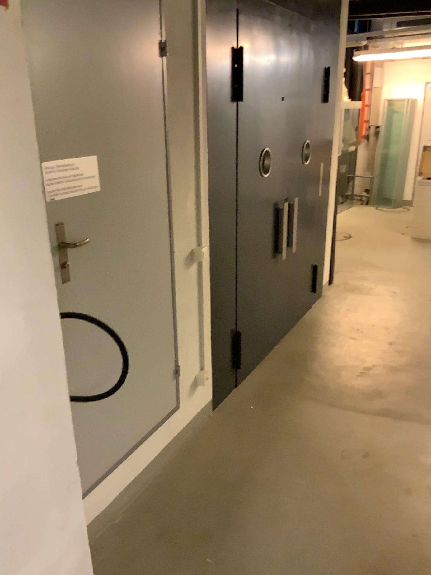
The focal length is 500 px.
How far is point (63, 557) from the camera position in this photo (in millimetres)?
1327

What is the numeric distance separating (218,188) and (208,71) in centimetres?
63

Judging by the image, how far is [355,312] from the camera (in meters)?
4.92

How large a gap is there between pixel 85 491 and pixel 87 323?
2.63ft

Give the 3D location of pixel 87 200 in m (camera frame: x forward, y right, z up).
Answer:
(1.92, -0.49, 0.34)

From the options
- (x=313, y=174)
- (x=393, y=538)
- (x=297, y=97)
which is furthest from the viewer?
(x=313, y=174)

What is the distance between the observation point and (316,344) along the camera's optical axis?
4258mm

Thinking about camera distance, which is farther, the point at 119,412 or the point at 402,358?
the point at 402,358

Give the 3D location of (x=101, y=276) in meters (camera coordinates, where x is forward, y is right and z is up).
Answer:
(2.08, -0.47, 0.04)

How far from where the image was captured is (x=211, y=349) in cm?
318

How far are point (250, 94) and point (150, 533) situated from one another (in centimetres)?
253

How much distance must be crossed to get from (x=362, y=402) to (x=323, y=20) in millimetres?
3099

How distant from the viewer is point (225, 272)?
3.21m

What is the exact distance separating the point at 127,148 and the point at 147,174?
7.7 inches

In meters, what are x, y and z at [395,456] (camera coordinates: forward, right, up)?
(2.86, 1.03, -0.97)

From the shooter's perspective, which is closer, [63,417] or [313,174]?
[63,417]

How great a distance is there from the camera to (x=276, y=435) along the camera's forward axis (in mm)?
3055

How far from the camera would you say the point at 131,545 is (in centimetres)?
228

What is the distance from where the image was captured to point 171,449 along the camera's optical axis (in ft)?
9.53

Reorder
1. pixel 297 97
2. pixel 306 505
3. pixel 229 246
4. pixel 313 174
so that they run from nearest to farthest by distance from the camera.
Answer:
pixel 306 505
pixel 229 246
pixel 297 97
pixel 313 174

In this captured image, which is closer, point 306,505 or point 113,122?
point 113,122

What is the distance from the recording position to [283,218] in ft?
12.9

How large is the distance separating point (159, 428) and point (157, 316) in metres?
0.67
